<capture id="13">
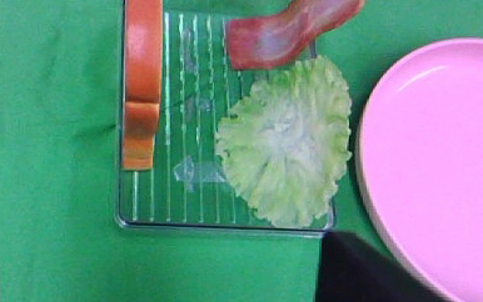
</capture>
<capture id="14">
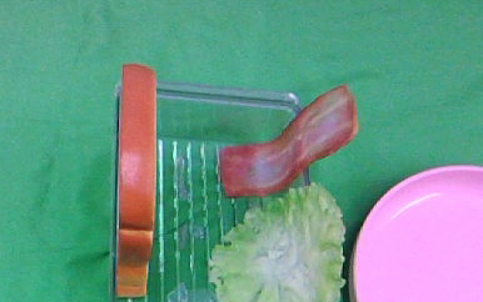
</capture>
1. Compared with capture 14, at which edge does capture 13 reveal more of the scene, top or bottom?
bottom
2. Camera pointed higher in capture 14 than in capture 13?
yes
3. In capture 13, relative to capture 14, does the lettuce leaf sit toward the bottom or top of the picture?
top
